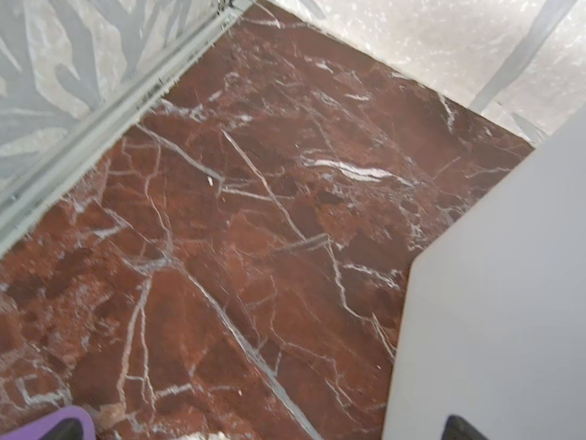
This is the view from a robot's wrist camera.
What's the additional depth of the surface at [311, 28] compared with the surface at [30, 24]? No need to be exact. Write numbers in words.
twenty-one centimetres

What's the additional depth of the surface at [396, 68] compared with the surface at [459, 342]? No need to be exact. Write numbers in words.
twenty-eight centimetres

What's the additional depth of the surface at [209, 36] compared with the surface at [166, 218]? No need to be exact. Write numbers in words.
fourteen centimetres

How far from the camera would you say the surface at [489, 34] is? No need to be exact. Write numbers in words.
forty-seven centimetres

